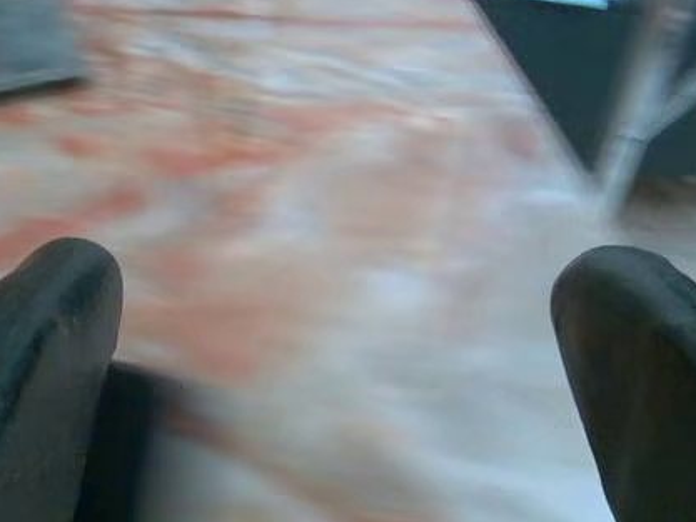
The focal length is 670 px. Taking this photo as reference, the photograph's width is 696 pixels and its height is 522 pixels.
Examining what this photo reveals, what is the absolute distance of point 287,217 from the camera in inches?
9.95

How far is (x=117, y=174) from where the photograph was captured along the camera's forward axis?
0.27 meters

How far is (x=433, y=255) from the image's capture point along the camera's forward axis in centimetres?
23.9

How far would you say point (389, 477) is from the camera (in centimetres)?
16.0

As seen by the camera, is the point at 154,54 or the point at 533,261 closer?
the point at 533,261

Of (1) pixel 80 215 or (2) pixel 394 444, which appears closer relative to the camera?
(2) pixel 394 444

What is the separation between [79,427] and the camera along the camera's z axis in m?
0.08

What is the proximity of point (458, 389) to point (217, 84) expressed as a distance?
239 millimetres

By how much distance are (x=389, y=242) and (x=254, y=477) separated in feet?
0.36

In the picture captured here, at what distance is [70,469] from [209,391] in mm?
99

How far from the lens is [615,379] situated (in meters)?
0.09

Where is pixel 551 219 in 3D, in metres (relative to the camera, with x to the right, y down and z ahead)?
(0.078, -0.016, 0.266)

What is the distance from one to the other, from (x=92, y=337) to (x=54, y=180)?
0.20 meters

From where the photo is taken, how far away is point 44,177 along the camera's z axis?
10.44 inches

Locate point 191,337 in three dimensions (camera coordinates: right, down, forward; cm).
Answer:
(-4.6, 2.3, 19.4)

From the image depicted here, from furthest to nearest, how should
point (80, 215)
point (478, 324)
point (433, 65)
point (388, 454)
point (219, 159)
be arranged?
1. point (433, 65)
2. point (219, 159)
3. point (80, 215)
4. point (478, 324)
5. point (388, 454)

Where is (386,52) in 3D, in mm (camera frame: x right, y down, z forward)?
(24, -128, 415)

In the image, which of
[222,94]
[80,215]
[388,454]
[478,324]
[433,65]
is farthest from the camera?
[433,65]

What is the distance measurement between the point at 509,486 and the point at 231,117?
224mm

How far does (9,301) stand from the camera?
0.07 m

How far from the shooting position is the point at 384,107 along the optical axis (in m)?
0.35

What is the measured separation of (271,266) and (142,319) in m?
0.05

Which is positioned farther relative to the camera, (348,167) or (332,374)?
(348,167)
